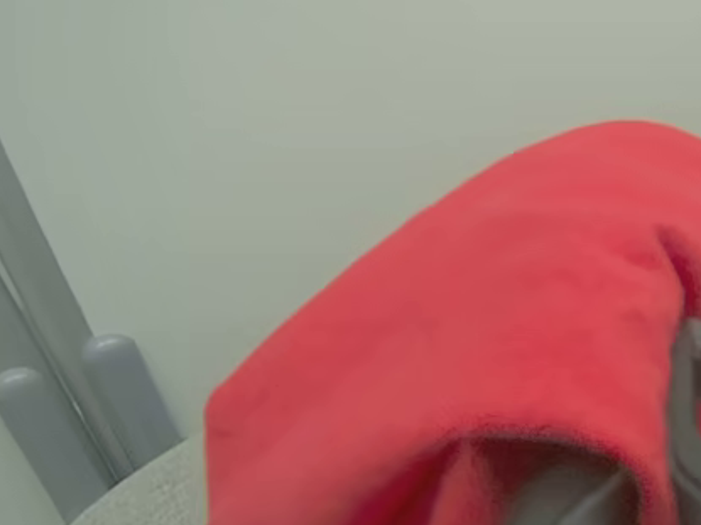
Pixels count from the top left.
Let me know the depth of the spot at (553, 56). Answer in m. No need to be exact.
That's 0.79 m.
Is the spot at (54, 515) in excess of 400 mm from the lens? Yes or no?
yes
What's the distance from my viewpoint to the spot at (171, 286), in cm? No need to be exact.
I'd say 76 cm.
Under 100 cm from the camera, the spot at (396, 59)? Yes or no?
yes
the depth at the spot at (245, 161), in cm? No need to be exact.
The depth is 73 cm.
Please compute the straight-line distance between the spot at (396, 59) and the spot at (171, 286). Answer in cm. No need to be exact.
They're about 26 cm apart.
